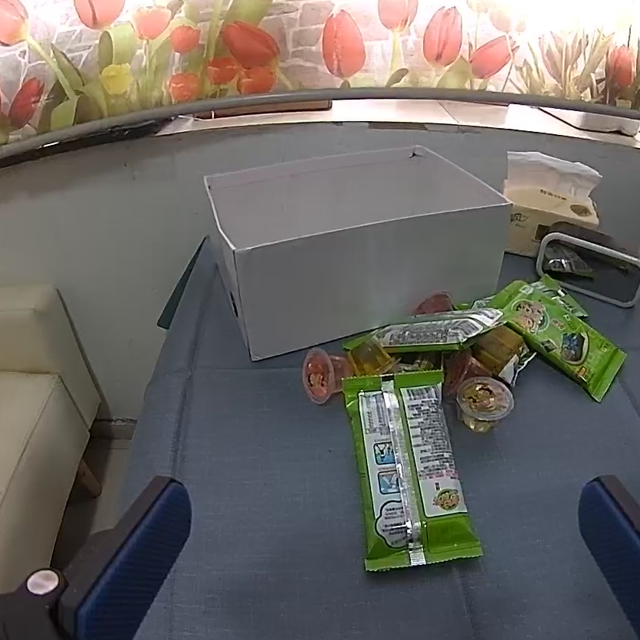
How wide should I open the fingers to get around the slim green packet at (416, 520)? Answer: approximately 6.7 cm
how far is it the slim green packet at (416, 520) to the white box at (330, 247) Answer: approximately 23.4 cm
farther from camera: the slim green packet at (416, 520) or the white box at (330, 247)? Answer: the white box
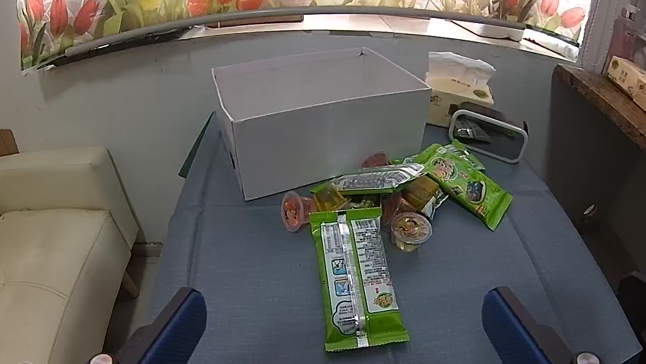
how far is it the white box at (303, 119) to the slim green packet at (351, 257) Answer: approximately 17.5 cm
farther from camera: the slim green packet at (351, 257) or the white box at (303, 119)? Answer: the white box
